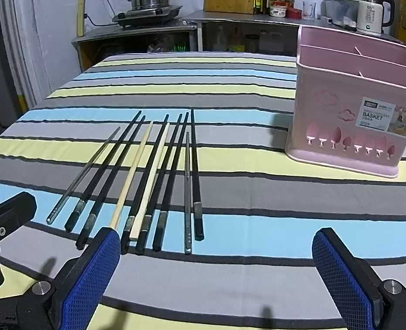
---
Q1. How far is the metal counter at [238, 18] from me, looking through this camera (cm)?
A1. 127.2 centimetres

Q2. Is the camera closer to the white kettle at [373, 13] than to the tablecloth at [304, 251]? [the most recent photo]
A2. no

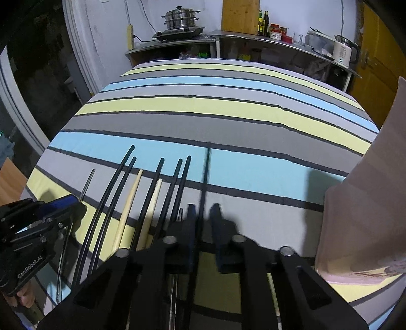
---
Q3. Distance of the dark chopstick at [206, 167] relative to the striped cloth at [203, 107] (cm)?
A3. 11.1 centimetres

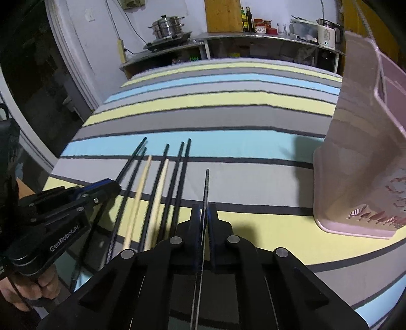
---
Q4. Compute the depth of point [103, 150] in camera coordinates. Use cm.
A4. 22.9 centimetres

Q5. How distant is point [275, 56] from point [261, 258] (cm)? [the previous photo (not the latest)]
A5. 151.2 centimetres

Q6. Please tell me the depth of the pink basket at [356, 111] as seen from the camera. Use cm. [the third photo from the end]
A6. 24.1 centimetres

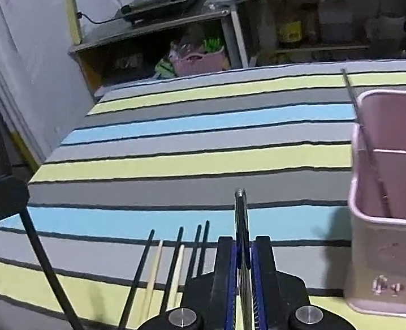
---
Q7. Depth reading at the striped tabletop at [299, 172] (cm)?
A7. 39.1 centimetres

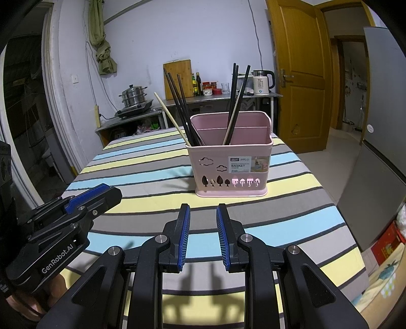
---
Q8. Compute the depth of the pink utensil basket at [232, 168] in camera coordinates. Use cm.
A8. 26.9 centimetres

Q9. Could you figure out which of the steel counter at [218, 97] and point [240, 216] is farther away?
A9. the steel counter at [218, 97]

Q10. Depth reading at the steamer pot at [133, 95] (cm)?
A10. 132.0 centimetres

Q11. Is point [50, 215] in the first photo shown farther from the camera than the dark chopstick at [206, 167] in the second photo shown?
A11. yes

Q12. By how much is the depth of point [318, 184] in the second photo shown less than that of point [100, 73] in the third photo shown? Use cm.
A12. 72.2 centimetres

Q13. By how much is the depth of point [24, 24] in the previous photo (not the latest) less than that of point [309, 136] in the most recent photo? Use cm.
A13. 35.2 centimetres

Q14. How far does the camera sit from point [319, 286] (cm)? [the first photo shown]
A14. 17.4 centimetres

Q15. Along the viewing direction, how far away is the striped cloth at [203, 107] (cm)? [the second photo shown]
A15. 21.8 centimetres

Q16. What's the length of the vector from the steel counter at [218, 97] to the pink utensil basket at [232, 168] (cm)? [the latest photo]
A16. 121.1 centimetres

